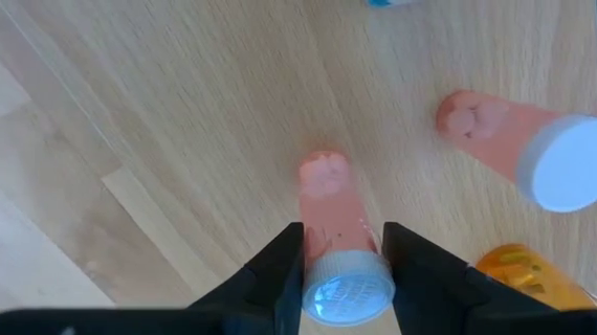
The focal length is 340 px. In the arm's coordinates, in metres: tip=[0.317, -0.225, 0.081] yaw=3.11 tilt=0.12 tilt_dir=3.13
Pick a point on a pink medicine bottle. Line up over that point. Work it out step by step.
Pink medicine bottle: pixel (334, 210)
Where the gripper would land: (339, 244)
Gap right in the picture ~ -0.002 m
Gap up in the picture ~ 0.011 m
Picture right, in the arm's axes = (cos(yaw), sin(yaw)) = (cos(3.11), sin(3.11)) = (-1.000, 0.032)
Picture up, in the arm's axes = (-sin(yaw), cos(yaw)) = (-0.032, -1.000)
Move = gap right * picture right + gap up * picture up = -0.002 * (-1.000, 0.032) + 0.011 * (-0.032, -1.000) = (0.002, -0.011) m
Goal = tip + move = (0.317, -0.225) + (0.002, -0.011) = (0.319, -0.236) m
Length of the move = sqrt(0.002**2 + (-0.011)**2) = 0.011 m
Already lined up (within 0.02 m)? 0.011 < 0.02, so yes
